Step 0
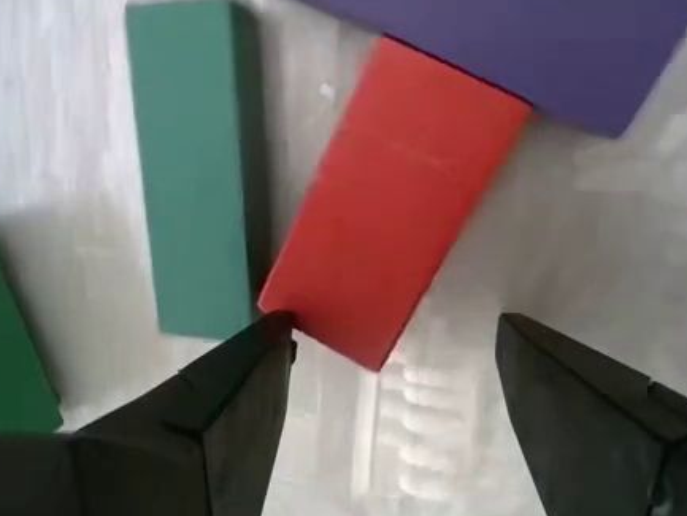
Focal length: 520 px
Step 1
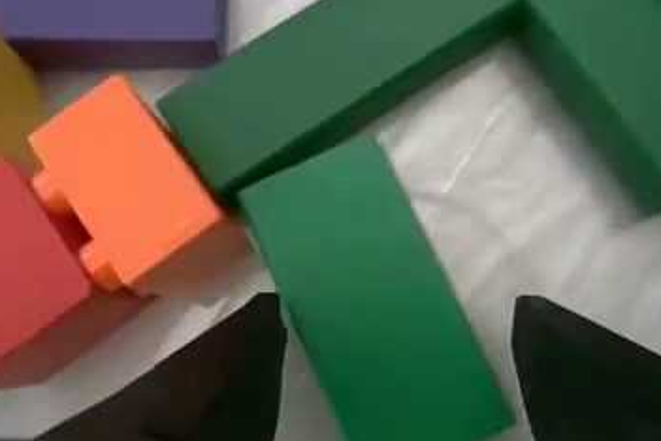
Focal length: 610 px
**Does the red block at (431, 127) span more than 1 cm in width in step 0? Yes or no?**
Yes.

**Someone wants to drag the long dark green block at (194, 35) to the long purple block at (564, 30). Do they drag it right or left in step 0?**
Right.

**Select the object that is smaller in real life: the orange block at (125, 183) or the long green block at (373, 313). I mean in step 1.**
The orange block.

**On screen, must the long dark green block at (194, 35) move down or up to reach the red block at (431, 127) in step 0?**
Down.

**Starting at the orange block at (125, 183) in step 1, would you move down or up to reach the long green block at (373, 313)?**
Down.

